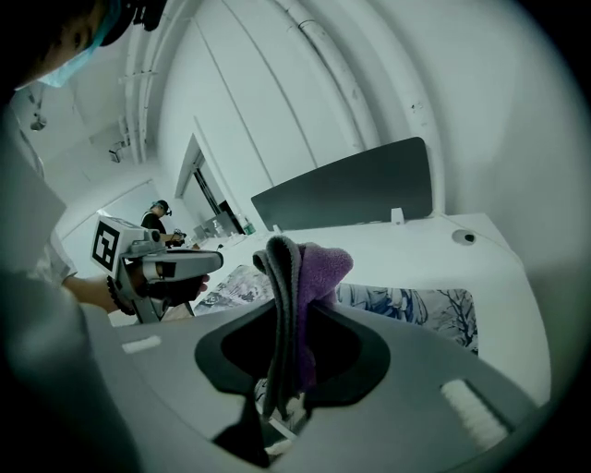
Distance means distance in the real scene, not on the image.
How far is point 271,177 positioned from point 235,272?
550 millimetres

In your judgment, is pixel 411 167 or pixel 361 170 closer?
pixel 411 167

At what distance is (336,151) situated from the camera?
0.52 m

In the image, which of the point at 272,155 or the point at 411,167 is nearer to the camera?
the point at 411,167

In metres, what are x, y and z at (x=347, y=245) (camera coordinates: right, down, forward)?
(0.171, 0.046, 0.441)

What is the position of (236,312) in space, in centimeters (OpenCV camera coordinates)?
(-3.7, 5.1, 7.6)

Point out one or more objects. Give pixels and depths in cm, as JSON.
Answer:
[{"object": "cloth", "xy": [308, 272], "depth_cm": 10.1}]

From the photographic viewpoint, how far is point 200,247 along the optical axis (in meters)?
1.64

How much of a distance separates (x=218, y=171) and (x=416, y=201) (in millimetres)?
1250

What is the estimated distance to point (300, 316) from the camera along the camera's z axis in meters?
0.09

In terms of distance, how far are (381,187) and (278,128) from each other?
1.758 feet

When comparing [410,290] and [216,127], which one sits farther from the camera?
[216,127]

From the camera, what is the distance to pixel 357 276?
1.035ft

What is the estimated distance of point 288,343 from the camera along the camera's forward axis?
0.283ft

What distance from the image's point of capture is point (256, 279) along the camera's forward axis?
49.1 centimetres

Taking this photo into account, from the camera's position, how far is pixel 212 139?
84.8cm

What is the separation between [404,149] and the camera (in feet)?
0.93

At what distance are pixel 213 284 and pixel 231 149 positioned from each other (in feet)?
2.74
